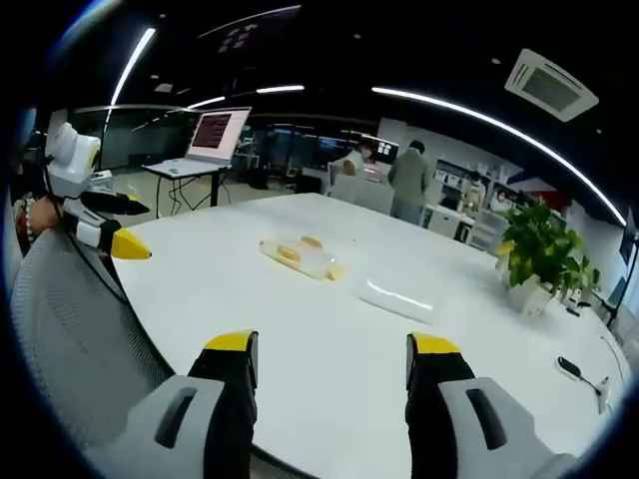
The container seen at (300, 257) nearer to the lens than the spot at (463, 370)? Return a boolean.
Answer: false
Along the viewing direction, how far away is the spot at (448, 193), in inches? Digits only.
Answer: 184.6
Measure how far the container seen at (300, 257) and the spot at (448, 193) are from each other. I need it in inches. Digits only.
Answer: 215.0
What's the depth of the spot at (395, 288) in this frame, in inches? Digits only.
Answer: 17.6
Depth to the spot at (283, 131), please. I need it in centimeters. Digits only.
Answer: 486.7
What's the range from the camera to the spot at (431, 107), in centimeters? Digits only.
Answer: 414.2
